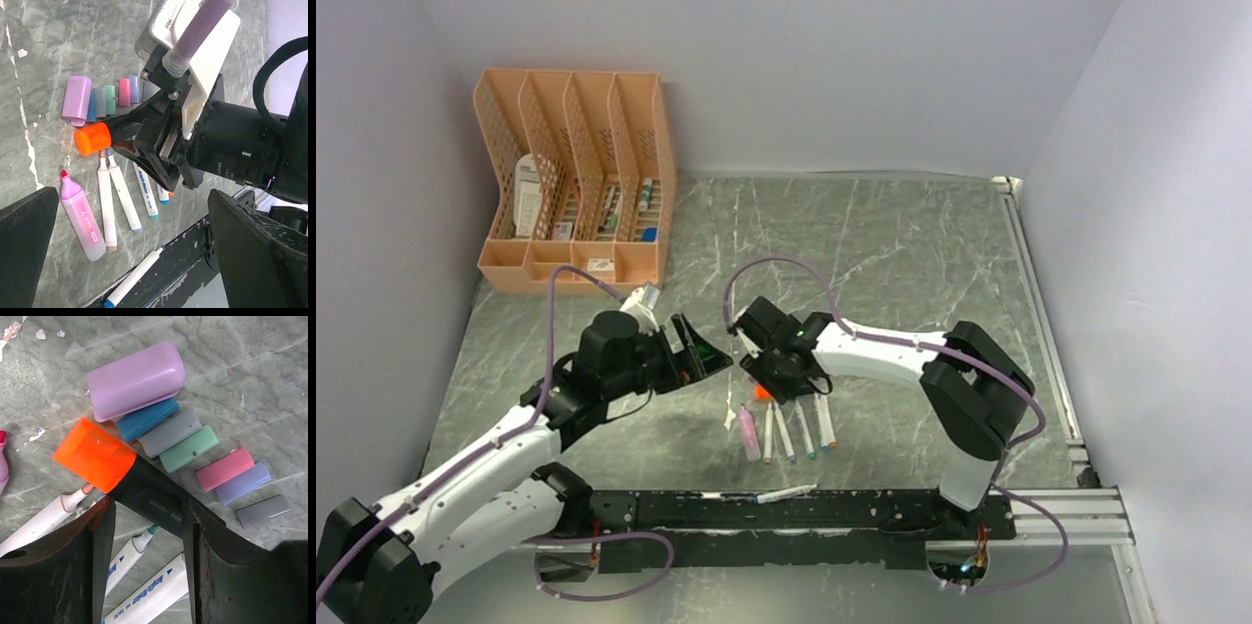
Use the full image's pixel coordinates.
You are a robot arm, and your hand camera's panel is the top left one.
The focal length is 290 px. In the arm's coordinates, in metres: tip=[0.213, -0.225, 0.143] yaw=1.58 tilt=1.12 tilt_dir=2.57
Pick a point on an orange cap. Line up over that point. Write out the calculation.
Orange cap: pixel (93, 138)
Spot straight below the gripper: (16, 175)
Gap right in the image ≈ 0.063 m
Gap up in the image ≈ 0.033 m
Image right, in the arm's axes = (cos(yaw), sin(yaw)) = (cos(1.58), sin(1.58)) = (-0.009, 1.000)
Image up, in the arm's axes = (-sin(yaw), cos(yaw)) = (-1.000, -0.009)
Move = gap right · image right + gap up · image up = 0.063 · (-0.009, 1.000) + 0.033 · (-1.000, -0.009) = (-0.034, 0.063) m
Goal = tip + move = (0.213, -0.225) + (-0.034, 0.063) = (0.179, -0.162) m
Length of the move = √((-0.034)² + 0.063²) = 0.072 m
Lined up before moving (within 0.02 m)? 0.072 ≥ 0.02, so no
